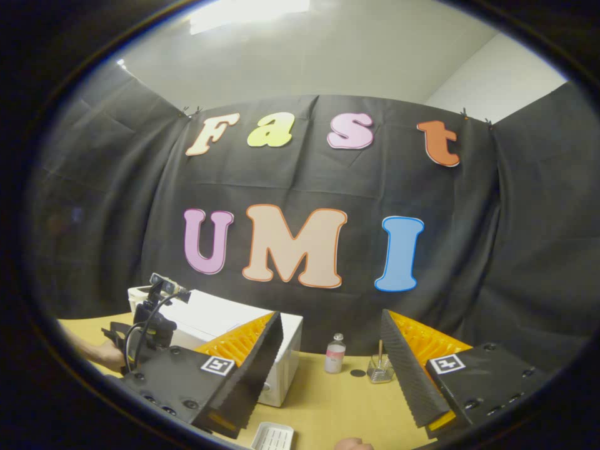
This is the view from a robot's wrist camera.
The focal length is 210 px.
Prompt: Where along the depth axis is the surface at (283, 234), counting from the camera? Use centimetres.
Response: Around 64.9 centimetres.

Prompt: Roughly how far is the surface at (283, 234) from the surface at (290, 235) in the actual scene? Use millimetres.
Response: 25 millimetres

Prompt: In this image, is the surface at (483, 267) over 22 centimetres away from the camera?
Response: yes

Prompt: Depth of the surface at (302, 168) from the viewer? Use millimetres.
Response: Approximately 653 millimetres.

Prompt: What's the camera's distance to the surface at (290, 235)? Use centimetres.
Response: Looks like 64.4 centimetres.

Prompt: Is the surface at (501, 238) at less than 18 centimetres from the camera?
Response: no

